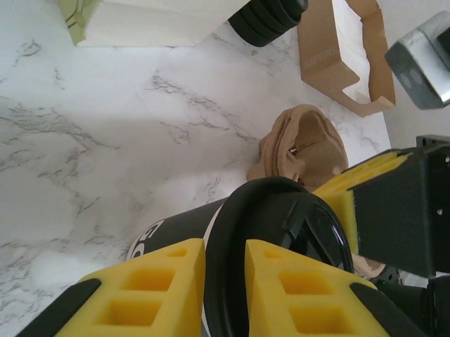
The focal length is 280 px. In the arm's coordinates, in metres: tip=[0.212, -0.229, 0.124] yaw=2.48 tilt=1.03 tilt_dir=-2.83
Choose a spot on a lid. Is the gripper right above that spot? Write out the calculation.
Lid: pixel (281, 232)
Going straight down, the gripper lands at: (225, 252)
Gap right in the image: about 0.019 m
Gap up in the image: about 0.007 m
Image right, in the arm's axes = (cos(yaw), sin(yaw)) = (cos(2.48), sin(2.48)) = (-0.789, 0.614)
Image up, in the arm's axes = (-sin(yaw), cos(yaw)) = (-0.614, -0.789)
Move = gap right * image right + gap up * image up = 0.019 * (-0.789, 0.614) + 0.007 * (-0.614, -0.789) = (-0.019, 0.006) m
Target = tip + move = (0.212, -0.229) + (-0.019, 0.006) = (0.193, -0.223) m
Distance to move = sqrt((-0.019)^2 + 0.006^2) = 0.01992 m
Lined up (within 0.02 m)? 0.01992 < 0.02, so yes
